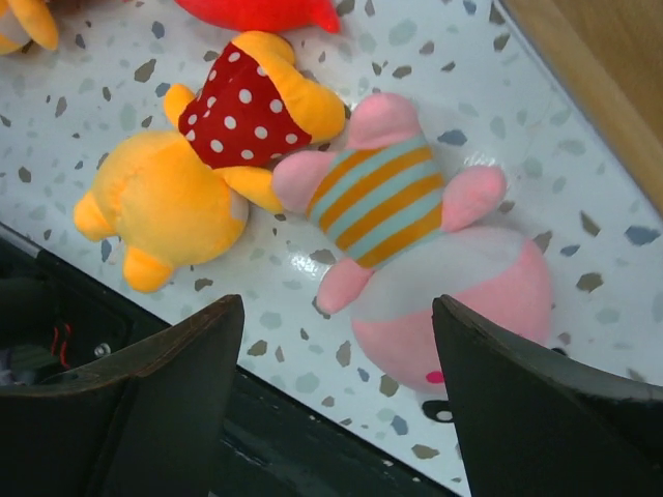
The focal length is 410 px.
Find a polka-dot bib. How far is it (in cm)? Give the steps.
Pixel: (238, 123)
Opposite edges: (195, 151), (276, 88)
Span in pixels = √((276 - 195)² + (151 - 88)²) = 103 px
Actual span ≈ 6.8 cm
Depth = focal length · actual span / span in pixels = 410 · 6.8 / 103 = 27.1 cm
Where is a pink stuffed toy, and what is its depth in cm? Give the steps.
Pixel: (378, 197)
Opposite edges: (321, 284), (503, 196)
Span in pixels = √((503 - 321)² + (284 - 196)²) = 202 px
Actual span ≈ 12.3 cm
Depth = focal length · actual span / span in pixels = 410 · 12.3 / 202 = 25.0 cm
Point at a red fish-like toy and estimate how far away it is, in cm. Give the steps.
Pixel: (272, 16)
Opposite edges: (196, 16), (338, 16)
Span in pixels = 338 - 196 = 142 px
Actual span ≈ 10.1 cm
Depth = focal length · actual span / span in pixels = 410 · 10.1 / 142 = 29.2 cm
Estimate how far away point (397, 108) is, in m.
0.231
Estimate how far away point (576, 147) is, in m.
0.265
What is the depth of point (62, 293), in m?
0.381
